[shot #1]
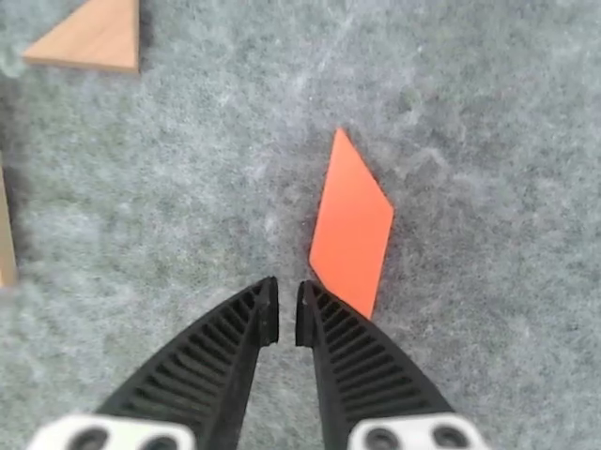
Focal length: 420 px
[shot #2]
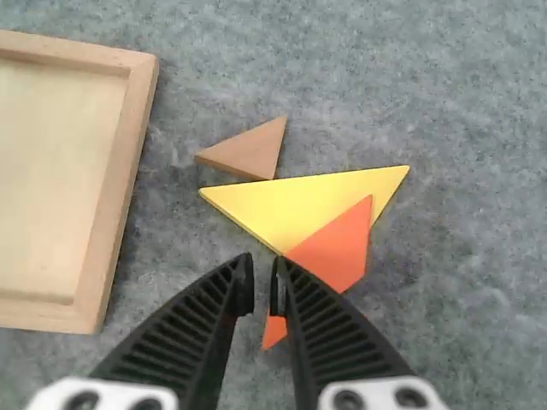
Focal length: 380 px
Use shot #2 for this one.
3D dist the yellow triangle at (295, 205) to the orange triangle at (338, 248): 1 in.
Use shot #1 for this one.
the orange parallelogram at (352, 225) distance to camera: 6 in.
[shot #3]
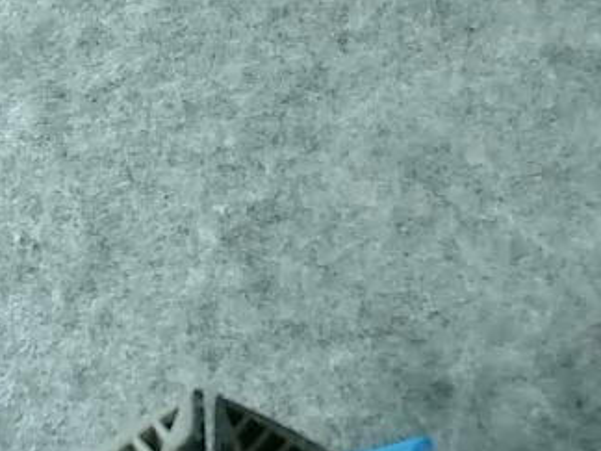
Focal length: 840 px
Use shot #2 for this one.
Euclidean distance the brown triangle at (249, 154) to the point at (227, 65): 2 in.
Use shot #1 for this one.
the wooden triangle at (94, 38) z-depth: 5 in.
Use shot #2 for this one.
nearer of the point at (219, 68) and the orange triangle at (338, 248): The orange triangle at (338, 248).
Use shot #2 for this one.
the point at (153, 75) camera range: 7 in.
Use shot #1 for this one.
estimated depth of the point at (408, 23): 6 in.
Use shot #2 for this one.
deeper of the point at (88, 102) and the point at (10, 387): The point at (88, 102).
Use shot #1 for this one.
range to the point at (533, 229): 6 in.
